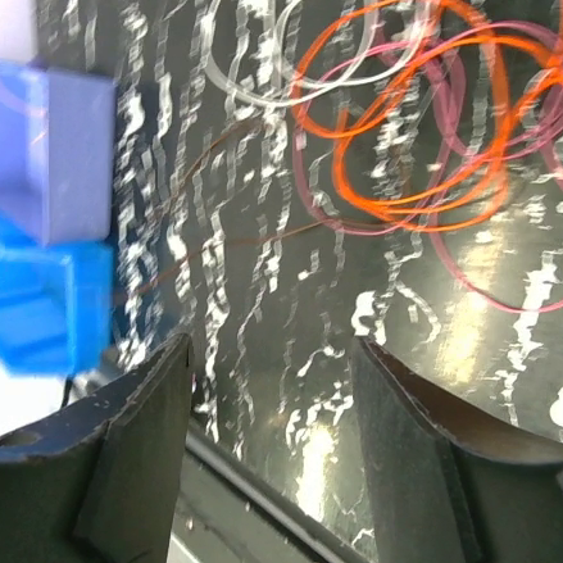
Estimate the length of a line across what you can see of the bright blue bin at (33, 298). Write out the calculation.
Real size ≈ 15.2 cm
Opposite edges: (24, 374), (29, 238)
Size in the image = √((29 - 24)² + (374 - 238)²) = 136 px
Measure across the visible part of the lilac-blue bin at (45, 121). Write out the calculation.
Real size ≈ 17.0 cm
Opposite edges: (42, 68), (42, 244)
Size in the image = 244 - 68 = 176 px
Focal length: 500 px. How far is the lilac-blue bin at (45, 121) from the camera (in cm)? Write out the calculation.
Depth = focal length · real size / size in the image = 500 · 17.0 / 176 = 48.3 cm
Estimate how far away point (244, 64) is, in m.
0.38
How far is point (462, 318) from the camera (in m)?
0.29
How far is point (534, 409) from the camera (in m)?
0.27
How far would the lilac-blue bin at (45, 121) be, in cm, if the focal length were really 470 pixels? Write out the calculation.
Depth = focal length · real size / size in the image = 470 · 17.0 / 176 = 45.4 cm
